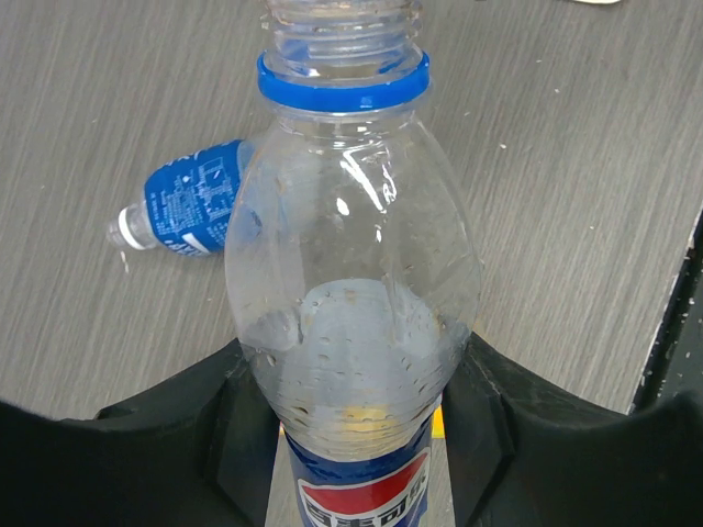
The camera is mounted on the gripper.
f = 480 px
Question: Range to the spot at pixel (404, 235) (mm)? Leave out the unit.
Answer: 85

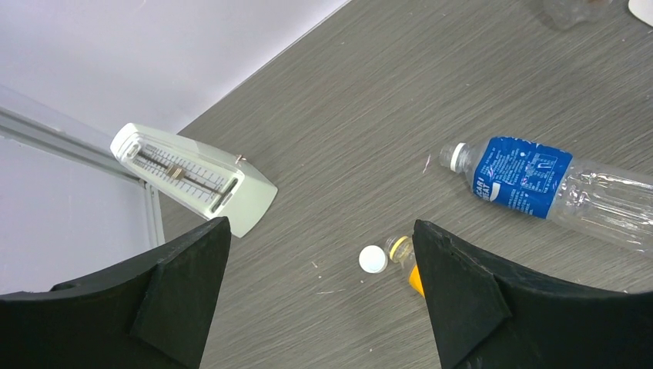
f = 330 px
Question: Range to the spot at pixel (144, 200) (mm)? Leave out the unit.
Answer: 657

